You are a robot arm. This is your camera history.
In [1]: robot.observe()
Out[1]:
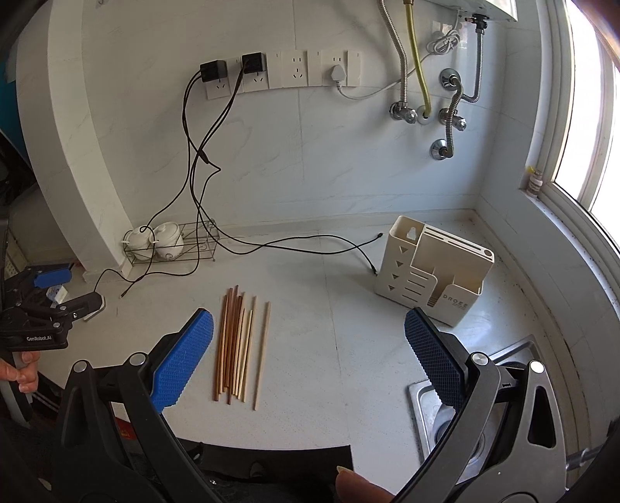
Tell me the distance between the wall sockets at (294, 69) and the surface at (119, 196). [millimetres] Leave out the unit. 625
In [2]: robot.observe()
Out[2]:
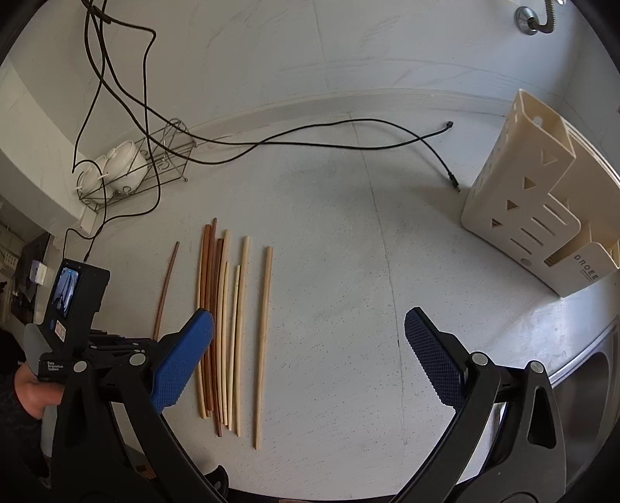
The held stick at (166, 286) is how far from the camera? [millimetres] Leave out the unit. 285
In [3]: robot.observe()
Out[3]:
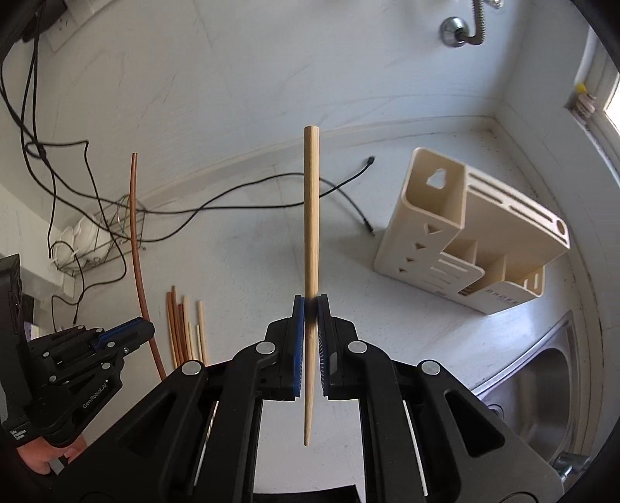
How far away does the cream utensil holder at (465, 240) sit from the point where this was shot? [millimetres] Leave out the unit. 226
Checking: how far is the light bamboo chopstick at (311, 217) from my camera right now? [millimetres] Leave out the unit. 116
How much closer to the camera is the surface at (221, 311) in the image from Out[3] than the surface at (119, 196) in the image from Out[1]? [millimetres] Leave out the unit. 233
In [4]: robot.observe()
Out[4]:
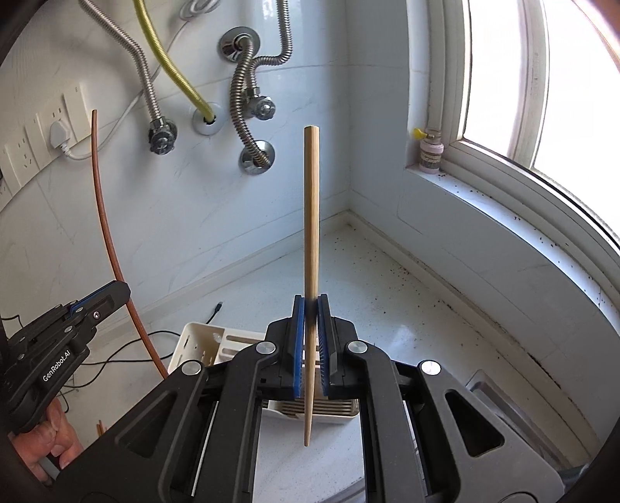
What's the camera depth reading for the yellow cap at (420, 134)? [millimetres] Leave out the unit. 338
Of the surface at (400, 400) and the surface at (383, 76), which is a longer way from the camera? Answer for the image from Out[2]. surface at (383, 76)
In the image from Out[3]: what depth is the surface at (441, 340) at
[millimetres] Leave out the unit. 271
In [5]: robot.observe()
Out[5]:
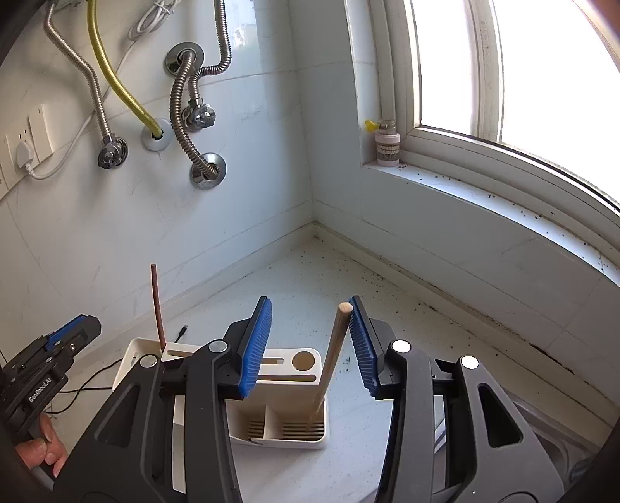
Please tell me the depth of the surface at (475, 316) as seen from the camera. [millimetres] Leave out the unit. 309
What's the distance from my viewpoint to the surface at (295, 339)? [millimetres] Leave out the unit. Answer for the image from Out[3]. 86
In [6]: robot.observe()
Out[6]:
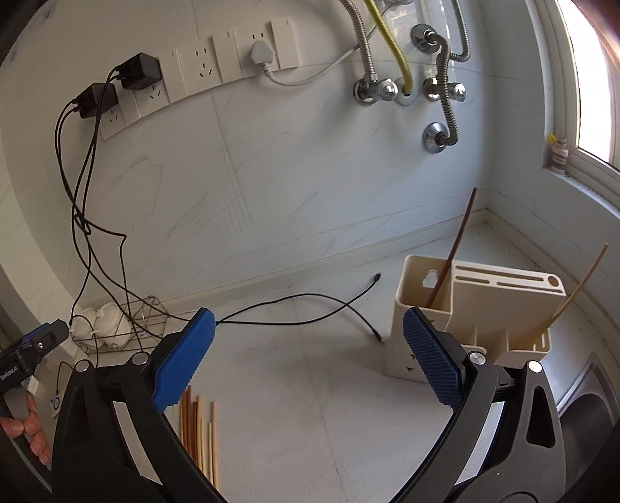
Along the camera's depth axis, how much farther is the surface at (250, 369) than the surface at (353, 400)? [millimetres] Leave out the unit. 71
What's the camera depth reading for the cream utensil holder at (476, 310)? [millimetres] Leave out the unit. 206
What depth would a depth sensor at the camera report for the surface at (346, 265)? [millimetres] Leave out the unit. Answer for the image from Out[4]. 519
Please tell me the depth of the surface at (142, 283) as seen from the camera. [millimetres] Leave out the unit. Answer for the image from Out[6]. 423
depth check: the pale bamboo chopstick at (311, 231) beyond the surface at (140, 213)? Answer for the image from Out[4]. no
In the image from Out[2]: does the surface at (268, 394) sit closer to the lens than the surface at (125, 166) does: yes
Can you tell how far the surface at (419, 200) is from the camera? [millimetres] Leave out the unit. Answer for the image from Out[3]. 256
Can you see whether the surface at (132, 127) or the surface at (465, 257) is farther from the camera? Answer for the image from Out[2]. surface at (132, 127)
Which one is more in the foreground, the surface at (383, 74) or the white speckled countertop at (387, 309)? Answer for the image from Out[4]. surface at (383, 74)
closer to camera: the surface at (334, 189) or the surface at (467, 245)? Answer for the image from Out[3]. surface at (467, 245)
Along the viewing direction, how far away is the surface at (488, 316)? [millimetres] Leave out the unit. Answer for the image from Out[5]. 298
